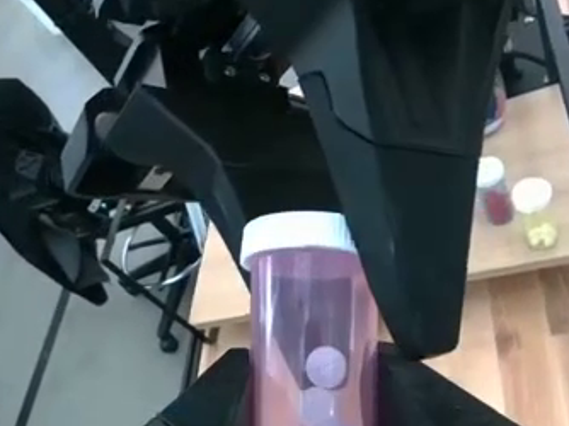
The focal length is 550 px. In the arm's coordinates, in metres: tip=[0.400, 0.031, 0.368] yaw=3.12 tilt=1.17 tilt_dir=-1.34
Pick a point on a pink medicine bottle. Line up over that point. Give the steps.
Pink medicine bottle: at (316, 310)
Where the gripper would land: (306, 370)
Offset right in the picture ~ 0.009 m
Offset up in the picture ~ 0.001 m
Picture right, in the arm's axes = (cos(yaw), sin(yaw)) = (cos(3.12), sin(3.12)) = (-1.000, 0.022)
Picture up, in the arm's axes = (-sin(yaw), cos(yaw)) = (-0.022, -1.000)
Move = offset right * picture right + offset up * picture up = 0.009 * (-1.000, 0.022) + 0.001 * (-0.022, -1.000) = (-0.009, -0.001) m
Goal = tip + move = (0.400, 0.031) + (-0.009, -0.001) = (0.391, 0.030) m
Length of the move = sqrt((-0.009)**2 + (-0.001)**2) = 0.009 m
Lined up to begin with (within 0.02 m)? 0.009 < 0.02, so yes
